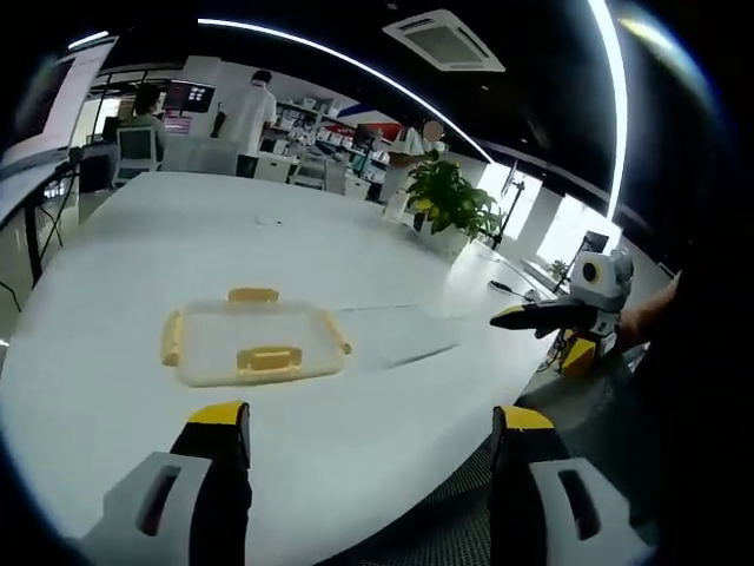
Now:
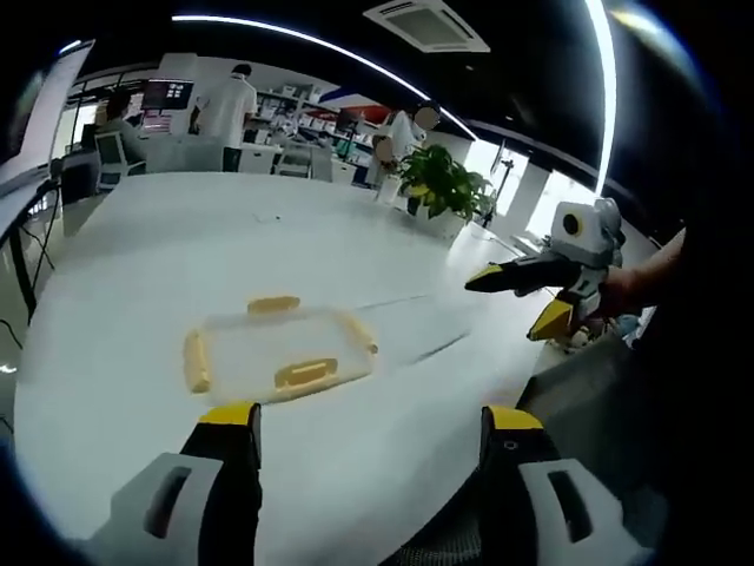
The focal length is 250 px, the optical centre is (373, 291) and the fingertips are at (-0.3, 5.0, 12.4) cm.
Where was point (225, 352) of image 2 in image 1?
[199, 333]
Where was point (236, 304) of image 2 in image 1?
[219, 292]
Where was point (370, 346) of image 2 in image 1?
[343, 344]
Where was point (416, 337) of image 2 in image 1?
[396, 343]
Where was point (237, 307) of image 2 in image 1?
[220, 294]
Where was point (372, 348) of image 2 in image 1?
[345, 347]
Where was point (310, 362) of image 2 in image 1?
[274, 348]
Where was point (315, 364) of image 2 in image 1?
[278, 352]
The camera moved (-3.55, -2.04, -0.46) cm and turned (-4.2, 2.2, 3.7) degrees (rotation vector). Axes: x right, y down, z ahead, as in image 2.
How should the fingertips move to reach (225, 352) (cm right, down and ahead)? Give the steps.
In image 1: (199, 333)
Lens distortion: too large to triangulate
Depth by eye ≈ 21.0 cm
Right of the camera ≈ -14.6 cm
Down from the camera ≈ 6.0 cm
From the fingertips = (right, down, depth) - fingertips = (-14.6, 6.0, 21.0) - (-0.3, 5.0, 12.4) = (-14.3, 1.0, 8.6) cm
Is that point where the fingertips would close? no
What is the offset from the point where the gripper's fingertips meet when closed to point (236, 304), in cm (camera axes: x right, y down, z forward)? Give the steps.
In image 1: (219, 292)
Lens distortion: too large to triangulate
Depth by eye ≈ 27.1 cm
Right of the camera ≈ -16.6 cm
Down from the camera ≈ 1.6 cm
From the fingertips = (right, down, depth) - fingertips = (-16.6, 1.6, 27.1) - (-0.3, 5.0, 12.4) = (-16.3, -3.4, 14.7) cm
Is that point where the fingertips would close? no
